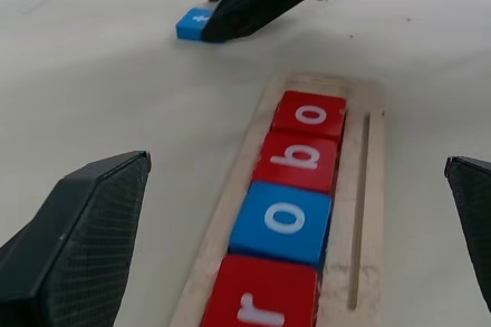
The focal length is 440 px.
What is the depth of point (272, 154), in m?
0.17
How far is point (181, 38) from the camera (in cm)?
26.7
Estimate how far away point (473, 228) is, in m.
0.09
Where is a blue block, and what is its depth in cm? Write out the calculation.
Position in the image: (281, 223)
Endpoints: (238, 215), (327, 232)
Size in pixels = √((327 - 238)² + (232 - 215)²) = 91 px
Real size ≈ 2.9 cm
Distance = focal length · real size / size in pixels = 440 · 2.9 / 91 = 14.0 cm
